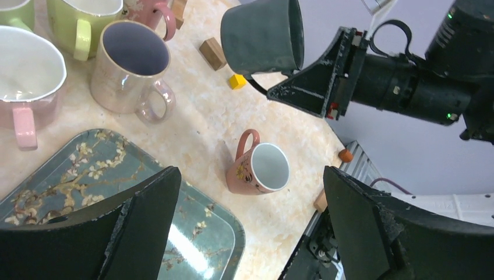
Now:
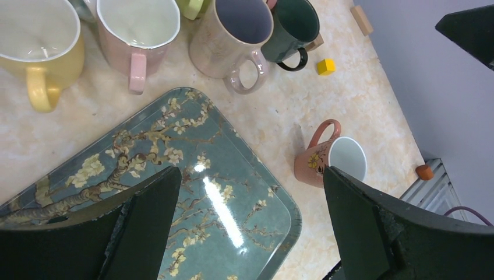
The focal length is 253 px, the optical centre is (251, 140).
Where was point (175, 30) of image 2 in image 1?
[62, 76]
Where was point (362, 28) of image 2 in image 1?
hidden
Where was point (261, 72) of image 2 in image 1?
[168, 100]
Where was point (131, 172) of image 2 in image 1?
hidden
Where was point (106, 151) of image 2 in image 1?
[6, 220]
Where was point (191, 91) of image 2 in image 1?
[101, 132]
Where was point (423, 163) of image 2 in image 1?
[343, 148]
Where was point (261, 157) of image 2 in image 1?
[191, 180]
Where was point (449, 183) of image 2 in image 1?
[368, 160]
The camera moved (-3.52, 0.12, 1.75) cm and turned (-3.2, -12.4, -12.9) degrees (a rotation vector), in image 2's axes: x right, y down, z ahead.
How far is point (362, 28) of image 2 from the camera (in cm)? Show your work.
Match in image 1: hidden, so can't triangulate
Estimated depth ≈ 63.5 cm
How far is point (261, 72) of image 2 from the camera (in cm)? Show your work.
Match in image 1: (168, 100)
Lens distortion: small
Corrected for the turn = (168, 100) rotated by (3.2, 12.4, 12.9) degrees = (236, 76)
Disparity in x = 236 - 261 = -25 px
Pixels from centre = 236 - 251 = -15 px
Depth = (focal length * move right - pixels from centre * move ahead) / disparity = (253 * (-3.52) - (-15) * 1.75) / (-25) = (-890.56 - (-26.25)) / (-25) = -864.31 / (-25) = 34.6 cm
